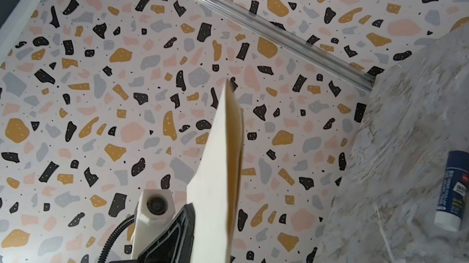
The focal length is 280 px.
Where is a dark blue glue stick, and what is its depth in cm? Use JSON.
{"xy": [448, 216], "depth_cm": 34.2}
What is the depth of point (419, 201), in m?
0.421
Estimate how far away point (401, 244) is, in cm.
41.9
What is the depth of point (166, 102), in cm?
76.7
